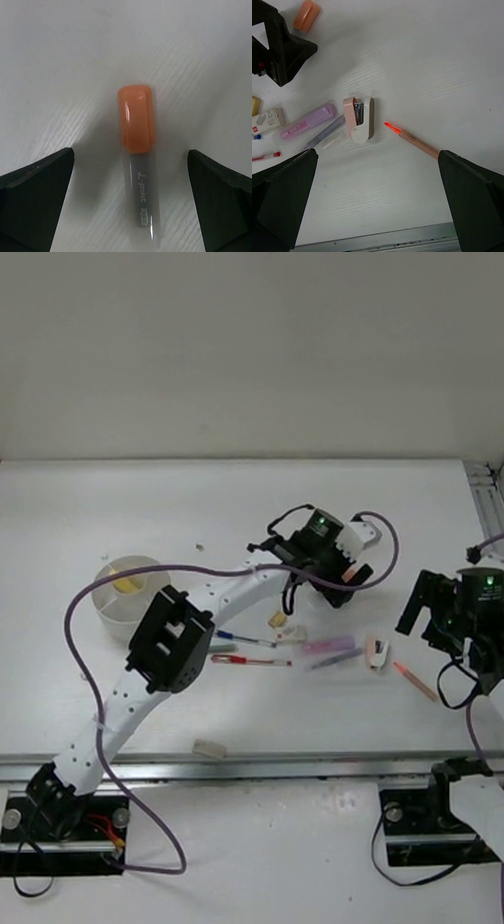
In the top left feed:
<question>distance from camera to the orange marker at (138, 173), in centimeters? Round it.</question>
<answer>Relative to the camera, the orange marker at (138, 173) sits at a depth of 14 cm.</answer>
